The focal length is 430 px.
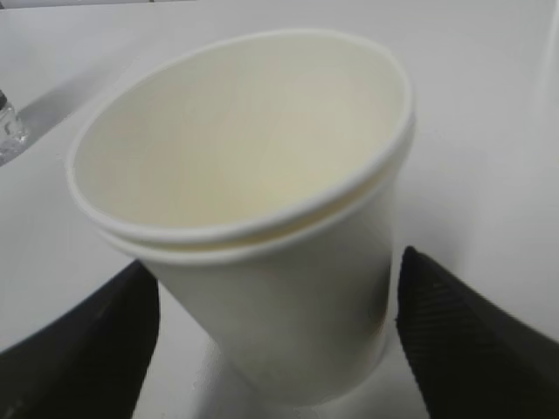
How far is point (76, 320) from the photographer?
0.085 meters

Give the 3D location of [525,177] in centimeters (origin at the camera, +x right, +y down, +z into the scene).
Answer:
(10.1, -0.7, 17.9)

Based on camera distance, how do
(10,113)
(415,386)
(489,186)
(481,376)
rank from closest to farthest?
(481,376) < (415,386) < (489,186) < (10,113)

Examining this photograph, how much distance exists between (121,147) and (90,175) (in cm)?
1.4

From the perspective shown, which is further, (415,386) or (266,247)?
(415,386)

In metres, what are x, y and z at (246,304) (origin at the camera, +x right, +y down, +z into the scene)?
(-0.007, 0.023, 0.090)

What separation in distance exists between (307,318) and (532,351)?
0.044m

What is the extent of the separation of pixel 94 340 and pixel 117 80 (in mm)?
305

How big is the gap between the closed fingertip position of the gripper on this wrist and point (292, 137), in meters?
0.043

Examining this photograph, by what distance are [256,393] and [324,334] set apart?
0.049m

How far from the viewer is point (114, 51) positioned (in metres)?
0.395

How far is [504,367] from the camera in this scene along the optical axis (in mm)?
70

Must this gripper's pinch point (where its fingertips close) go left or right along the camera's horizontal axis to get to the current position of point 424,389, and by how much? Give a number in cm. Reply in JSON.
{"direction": "right", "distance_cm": 3.6}

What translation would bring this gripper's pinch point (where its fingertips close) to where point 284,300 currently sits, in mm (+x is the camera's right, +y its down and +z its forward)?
(2, -3, -31)

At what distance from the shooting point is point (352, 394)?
13.1 centimetres

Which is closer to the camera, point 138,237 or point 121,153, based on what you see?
point 138,237

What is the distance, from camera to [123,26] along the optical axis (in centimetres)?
44.3

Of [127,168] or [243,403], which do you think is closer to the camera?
[127,168]

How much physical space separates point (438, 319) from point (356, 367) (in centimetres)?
4.1

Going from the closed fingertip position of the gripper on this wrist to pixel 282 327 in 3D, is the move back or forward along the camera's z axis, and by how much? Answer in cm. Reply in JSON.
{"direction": "back", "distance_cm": 2.3}

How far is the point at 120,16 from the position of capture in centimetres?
47.5

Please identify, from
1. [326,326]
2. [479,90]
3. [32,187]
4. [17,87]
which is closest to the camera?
[326,326]

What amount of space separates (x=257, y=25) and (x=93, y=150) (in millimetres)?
300

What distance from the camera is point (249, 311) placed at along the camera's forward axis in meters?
0.092

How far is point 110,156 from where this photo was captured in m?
0.103

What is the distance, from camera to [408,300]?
0.111m

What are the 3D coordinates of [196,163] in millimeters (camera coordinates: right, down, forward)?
(-25, -9, 126)
